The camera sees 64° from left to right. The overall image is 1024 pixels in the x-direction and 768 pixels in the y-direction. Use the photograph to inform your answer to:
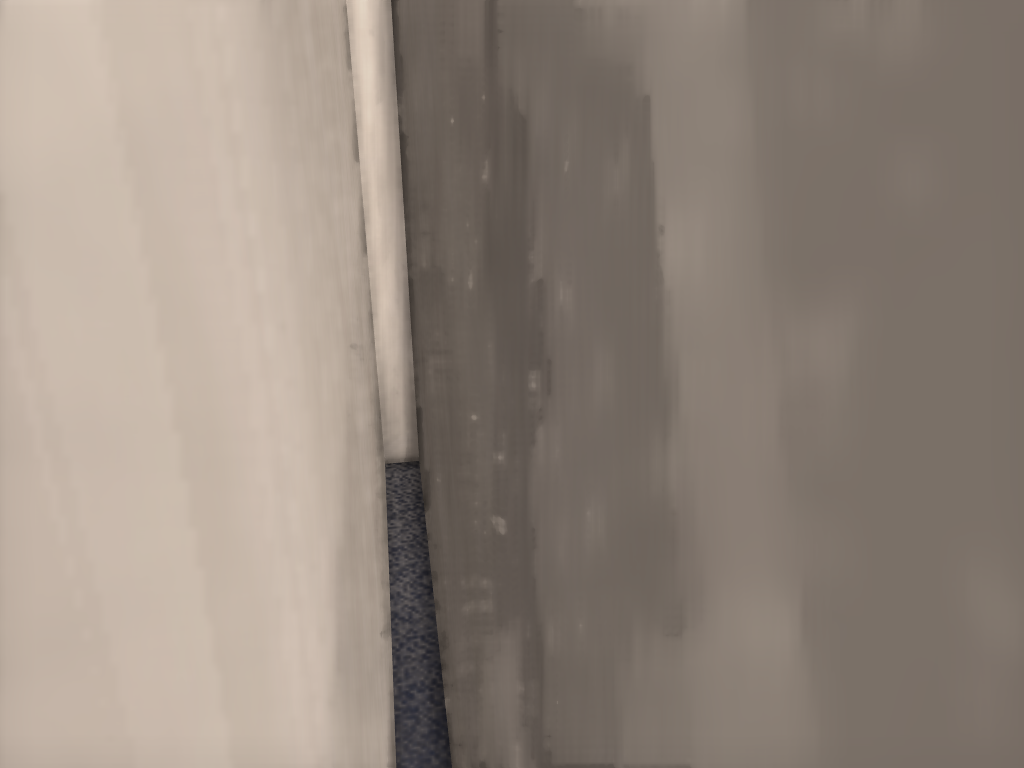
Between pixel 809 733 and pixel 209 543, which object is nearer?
pixel 809 733

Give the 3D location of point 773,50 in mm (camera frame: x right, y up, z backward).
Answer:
(33, 42, -102)

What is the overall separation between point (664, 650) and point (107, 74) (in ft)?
0.514

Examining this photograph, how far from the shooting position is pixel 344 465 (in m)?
0.717

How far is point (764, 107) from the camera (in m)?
0.106

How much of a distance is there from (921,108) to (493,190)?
0.999 feet

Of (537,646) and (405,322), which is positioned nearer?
(537,646)

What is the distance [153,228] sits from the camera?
0.180 metres

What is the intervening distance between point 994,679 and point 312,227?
550mm

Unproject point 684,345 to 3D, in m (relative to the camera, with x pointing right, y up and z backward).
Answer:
(0.030, 0.007, -0.141)

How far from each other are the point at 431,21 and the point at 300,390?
1.273 ft

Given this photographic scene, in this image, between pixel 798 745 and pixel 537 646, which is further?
pixel 537 646

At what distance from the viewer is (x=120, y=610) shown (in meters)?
0.142

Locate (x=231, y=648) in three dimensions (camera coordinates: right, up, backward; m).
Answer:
(-0.078, -0.073, -0.226)

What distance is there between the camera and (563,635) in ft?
0.905

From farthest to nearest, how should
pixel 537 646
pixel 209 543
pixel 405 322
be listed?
pixel 405 322 → pixel 537 646 → pixel 209 543

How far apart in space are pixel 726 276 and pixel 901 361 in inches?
1.70

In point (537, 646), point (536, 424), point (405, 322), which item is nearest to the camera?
point (536, 424)

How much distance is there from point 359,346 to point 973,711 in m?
1.169

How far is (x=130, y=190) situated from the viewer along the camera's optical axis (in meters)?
0.165

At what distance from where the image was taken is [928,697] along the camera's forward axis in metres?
0.080

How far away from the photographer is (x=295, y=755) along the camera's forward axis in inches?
12.80

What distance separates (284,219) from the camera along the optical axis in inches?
16.35
